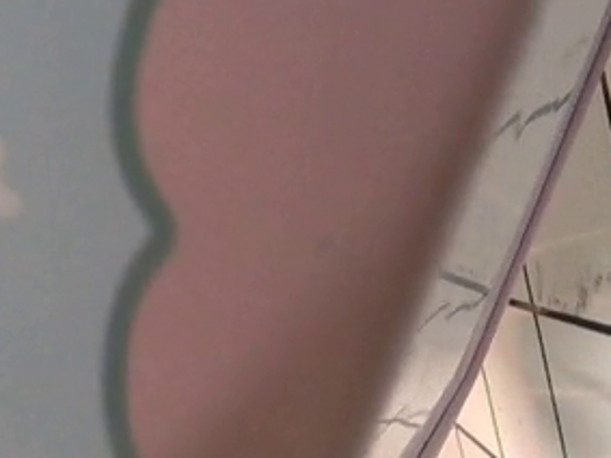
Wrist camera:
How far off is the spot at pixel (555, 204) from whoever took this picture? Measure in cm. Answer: About 31.5 centimeters
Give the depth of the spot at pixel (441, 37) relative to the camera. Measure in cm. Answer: About 4.8 centimeters
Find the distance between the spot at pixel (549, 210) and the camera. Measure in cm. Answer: About 32.4 centimeters
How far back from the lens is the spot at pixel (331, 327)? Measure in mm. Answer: About 47 millimeters
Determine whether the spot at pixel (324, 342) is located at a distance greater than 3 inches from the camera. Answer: No
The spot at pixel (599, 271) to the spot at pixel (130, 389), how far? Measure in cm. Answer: About 26.7 centimeters
